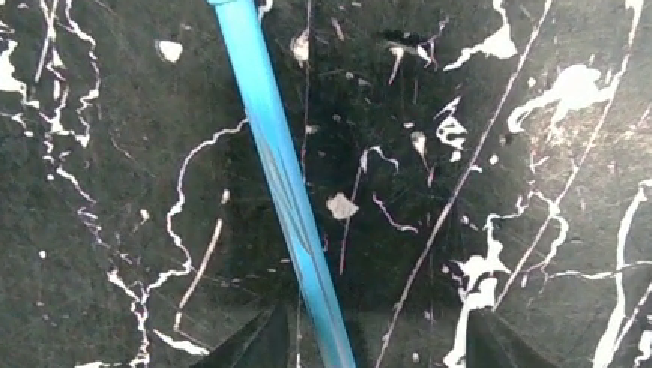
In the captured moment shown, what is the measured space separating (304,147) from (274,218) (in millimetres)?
19

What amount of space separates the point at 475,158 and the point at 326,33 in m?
0.041

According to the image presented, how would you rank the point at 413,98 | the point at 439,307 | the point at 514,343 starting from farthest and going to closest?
the point at 439,307
the point at 413,98
the point at 514,343

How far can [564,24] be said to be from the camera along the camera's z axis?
0.412 feet

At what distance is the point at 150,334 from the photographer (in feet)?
0.559

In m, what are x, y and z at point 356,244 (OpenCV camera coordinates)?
(0.007, 0.014, 0.151)

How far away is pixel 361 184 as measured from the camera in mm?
145

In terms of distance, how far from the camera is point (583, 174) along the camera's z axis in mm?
137

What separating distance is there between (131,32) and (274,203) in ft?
0.147

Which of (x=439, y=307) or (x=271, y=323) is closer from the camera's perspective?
(x=271, y=323)

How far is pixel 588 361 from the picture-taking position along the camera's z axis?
0.157 m

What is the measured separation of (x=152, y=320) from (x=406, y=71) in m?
0.091

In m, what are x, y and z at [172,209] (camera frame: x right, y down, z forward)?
(-0.035, 0.006, 0.154)

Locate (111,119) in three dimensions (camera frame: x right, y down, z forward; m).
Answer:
(-0.046, -0.014, 0.146)

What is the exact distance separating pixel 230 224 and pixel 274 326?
0.101 ft

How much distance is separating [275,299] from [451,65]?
0.071 metres

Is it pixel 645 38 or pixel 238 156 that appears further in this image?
pixel 238 156

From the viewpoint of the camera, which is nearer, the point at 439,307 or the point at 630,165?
the point at 630,165

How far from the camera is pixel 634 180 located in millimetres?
136

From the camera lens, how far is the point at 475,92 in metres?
0.133

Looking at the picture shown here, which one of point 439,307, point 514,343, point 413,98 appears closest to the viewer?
point 514,343

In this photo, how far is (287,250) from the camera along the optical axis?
15.4 centimetres

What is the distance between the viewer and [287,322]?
0.149 m
